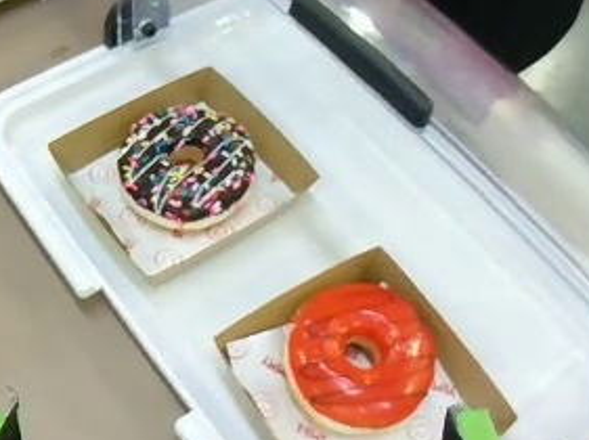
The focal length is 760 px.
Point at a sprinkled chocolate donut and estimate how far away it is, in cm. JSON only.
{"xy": [185, 160], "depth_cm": 50.5}
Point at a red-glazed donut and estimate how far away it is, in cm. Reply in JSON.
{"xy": [372, 390], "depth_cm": 42.4}
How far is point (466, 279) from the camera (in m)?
0.509
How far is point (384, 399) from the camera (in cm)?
42.2
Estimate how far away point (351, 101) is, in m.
0.594
